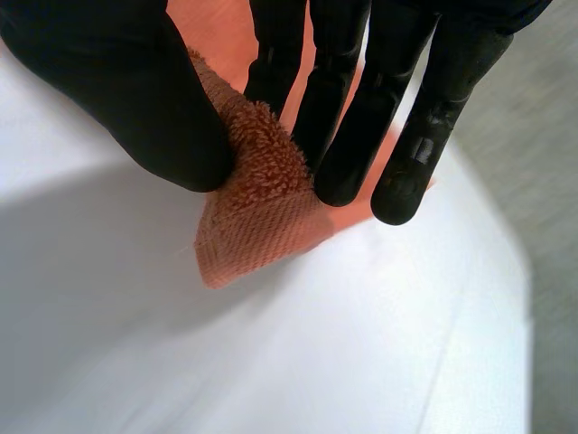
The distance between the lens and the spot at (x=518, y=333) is 0.425 meters.
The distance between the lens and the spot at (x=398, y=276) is 0.296 meters.
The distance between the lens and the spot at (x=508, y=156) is 0.556 meters.
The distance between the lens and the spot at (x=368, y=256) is 0.280 meters.
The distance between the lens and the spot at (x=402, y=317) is 0.274 meters.
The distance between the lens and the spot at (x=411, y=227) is 0.351 meters.
